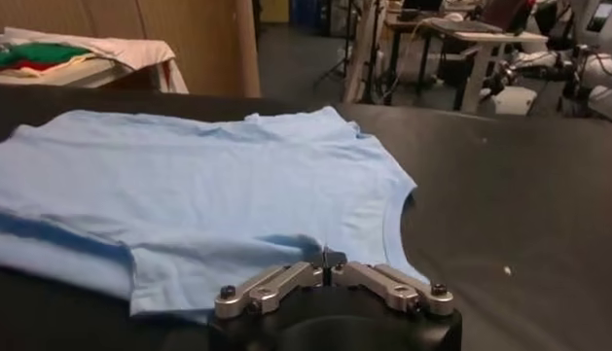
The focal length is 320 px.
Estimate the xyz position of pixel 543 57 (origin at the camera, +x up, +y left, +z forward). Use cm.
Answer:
(61.3, -123.8, 165.4)

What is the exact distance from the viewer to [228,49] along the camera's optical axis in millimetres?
1911

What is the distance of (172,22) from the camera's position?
1.729 m

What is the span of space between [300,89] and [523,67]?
7.520 ft

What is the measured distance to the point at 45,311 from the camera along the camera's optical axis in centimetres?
24.1

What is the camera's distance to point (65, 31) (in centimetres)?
192.5

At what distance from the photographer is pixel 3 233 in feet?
0.992

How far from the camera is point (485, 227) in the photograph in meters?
0.325

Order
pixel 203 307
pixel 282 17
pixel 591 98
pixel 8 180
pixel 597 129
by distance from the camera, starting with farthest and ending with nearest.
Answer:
1. pixel 282 17
2. pixel 591 98
3. pixel 597 129
4. pixel 8 180
5. pixel 203 307

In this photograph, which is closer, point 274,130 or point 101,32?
point 274,130

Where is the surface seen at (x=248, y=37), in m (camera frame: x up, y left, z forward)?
(0.642, 0.267, 1.494)

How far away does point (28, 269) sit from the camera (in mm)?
271

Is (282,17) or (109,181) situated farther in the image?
(282,17)

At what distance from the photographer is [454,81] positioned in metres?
3.538

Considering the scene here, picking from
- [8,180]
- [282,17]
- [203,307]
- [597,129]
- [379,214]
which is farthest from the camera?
[282,17]

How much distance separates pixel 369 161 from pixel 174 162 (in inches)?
10.11

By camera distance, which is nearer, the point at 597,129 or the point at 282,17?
the point at 597,129

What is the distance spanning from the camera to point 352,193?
365mm

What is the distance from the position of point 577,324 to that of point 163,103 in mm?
658

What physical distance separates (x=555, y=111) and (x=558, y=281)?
325.7 centimetres

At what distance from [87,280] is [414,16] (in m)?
2.450

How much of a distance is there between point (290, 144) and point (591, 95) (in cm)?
168.7

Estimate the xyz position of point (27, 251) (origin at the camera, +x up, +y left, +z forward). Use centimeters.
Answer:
(-6.8, 24.8, 28.3)
